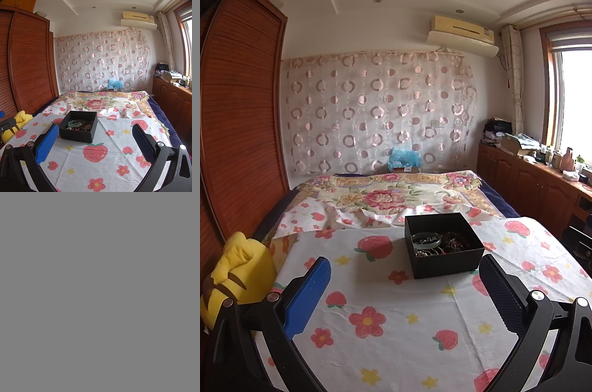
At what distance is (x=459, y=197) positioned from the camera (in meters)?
1.216

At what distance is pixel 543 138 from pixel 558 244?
177.5 cm

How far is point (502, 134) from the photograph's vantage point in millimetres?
1846

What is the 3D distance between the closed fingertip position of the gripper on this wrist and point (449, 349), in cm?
18.5

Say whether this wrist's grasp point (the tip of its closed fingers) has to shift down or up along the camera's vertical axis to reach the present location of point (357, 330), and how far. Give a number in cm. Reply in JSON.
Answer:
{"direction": "down", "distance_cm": 15.1}

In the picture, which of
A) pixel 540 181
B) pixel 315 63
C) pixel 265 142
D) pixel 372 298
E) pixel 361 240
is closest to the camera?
pixel 372 298

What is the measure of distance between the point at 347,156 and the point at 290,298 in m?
2.162

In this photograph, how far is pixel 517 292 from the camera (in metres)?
0.063

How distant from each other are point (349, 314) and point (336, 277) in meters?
0.084

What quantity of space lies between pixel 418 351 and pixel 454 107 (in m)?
2.263

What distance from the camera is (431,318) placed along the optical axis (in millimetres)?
229

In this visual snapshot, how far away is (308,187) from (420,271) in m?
1.175

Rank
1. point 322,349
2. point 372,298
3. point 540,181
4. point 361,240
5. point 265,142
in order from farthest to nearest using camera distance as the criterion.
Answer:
point 540,181, point 265,142, point 361,240, point 372,298, point 322,349

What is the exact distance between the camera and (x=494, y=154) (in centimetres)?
189.0

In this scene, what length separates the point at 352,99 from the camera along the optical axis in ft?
6.012

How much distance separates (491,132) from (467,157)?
465 mm

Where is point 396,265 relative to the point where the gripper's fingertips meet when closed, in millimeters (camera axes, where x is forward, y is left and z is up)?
(209, 7, -91)

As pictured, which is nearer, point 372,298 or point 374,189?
point 372,298

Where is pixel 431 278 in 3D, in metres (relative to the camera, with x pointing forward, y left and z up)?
(0.304, -0.062, -0.147)

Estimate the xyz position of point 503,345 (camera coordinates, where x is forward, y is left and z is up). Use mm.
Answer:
(166, -152, -213)

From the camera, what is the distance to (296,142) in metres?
1.934

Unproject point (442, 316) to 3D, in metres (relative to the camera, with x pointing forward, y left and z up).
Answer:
(0.231, -0.069, -0.182)

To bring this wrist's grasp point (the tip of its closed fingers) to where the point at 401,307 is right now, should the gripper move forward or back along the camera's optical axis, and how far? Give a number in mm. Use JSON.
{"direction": "forward", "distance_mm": 122}

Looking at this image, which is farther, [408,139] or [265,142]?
[408,139]

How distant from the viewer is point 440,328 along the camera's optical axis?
21.3cm

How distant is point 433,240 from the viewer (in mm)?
370

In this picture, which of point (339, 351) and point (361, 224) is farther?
point (361, 224)
